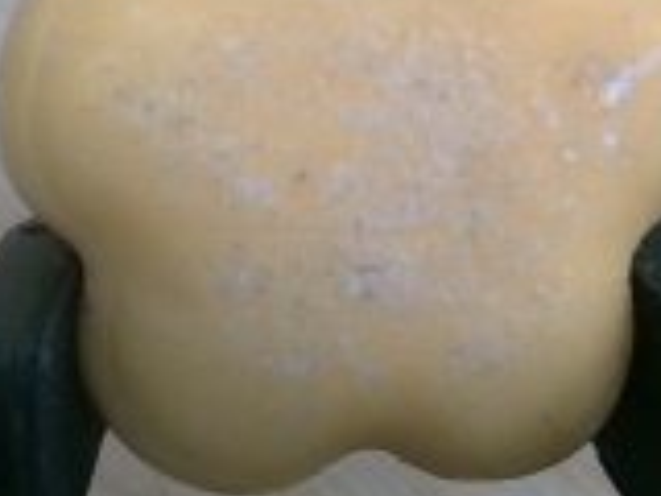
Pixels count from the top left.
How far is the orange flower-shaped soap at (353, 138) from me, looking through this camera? Its depth is about 74 millimeters.
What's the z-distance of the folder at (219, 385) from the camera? I can't find the folder in this picture.
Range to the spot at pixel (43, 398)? Its depth is about 70 millimeters.
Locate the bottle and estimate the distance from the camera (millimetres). I don't see a bottle.
